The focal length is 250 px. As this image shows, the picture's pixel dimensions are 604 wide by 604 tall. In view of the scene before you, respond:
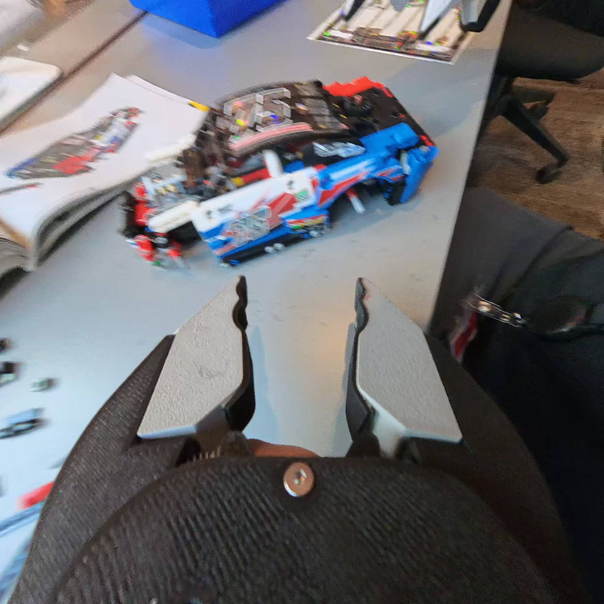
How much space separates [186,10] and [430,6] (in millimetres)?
416

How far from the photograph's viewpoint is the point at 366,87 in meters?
0.216

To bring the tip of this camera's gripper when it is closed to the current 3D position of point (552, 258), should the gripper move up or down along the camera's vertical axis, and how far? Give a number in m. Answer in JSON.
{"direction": "up", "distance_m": 0.031}

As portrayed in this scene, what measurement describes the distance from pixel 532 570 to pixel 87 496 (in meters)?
0.081

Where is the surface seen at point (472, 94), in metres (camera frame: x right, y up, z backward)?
(0.184, 0.225, -0.274)

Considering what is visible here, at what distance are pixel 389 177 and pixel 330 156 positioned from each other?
1.89 inches

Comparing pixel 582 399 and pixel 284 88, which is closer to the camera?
pixel 582 399

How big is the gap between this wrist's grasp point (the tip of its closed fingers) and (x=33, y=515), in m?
0.227

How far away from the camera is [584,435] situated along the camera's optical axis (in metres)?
0.148

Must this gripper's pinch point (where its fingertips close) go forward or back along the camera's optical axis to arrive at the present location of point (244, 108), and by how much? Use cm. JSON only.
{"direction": "forward", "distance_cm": 3.7}

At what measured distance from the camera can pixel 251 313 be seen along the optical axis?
20.2 centimetres

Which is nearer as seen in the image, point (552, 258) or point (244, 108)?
point (244, 108)

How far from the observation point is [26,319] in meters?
0.223

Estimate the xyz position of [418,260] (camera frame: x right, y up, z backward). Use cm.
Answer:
(9.4, 3.3, -20.3)

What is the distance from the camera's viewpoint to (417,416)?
0.065 metres

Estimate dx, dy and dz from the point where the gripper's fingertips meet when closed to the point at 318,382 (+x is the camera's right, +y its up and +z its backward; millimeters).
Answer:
(12, -71, -23)

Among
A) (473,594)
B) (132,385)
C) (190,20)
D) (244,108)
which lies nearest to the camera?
(473,594)

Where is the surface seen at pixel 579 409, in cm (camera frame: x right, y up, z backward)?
(16.8, -6.5, -15.3)

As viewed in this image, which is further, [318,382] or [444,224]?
[444,224]

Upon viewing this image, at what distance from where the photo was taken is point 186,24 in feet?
1.355

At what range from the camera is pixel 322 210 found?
0.654 ft

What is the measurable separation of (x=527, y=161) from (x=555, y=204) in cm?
23.9

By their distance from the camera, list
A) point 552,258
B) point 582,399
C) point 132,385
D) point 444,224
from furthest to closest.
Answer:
1. point 552,258
2. point 444,224
3. point 582,399
4. point 132,385

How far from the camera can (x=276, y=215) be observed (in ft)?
0.654

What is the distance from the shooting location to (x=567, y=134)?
111.2 cm

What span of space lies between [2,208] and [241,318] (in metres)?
0.318

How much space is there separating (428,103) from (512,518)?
358 mm
